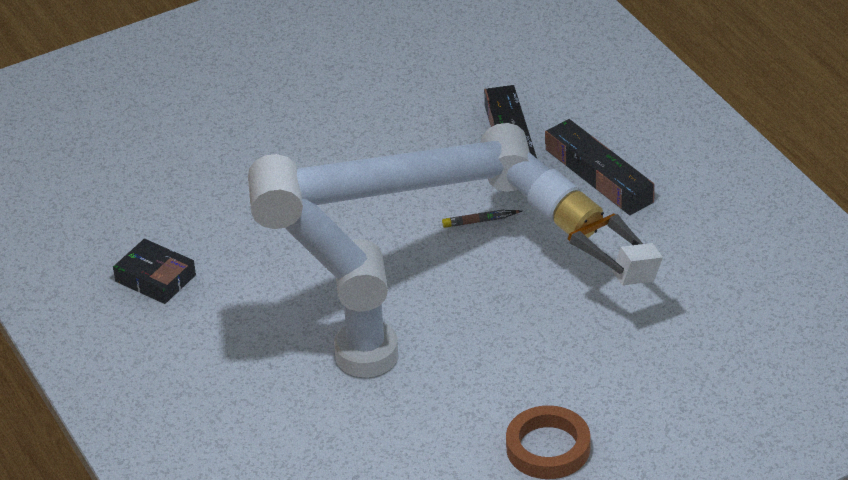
[INFO] point <640, 165> distance from lens: 3.52 m
[INFO] camera-to-marker located at <478, 217> distance: 3.43 m
[INFO] depth of point <625, 167>: 3.46 m
[INFO] camera depth of point <573, 234>: 3.19 m
[INFO] measured depth of the block located at <638, 264>: 3.16 m
[INFO] distance between the block located at <638, 264> and the marker located at <478, 217>: 0.35 m
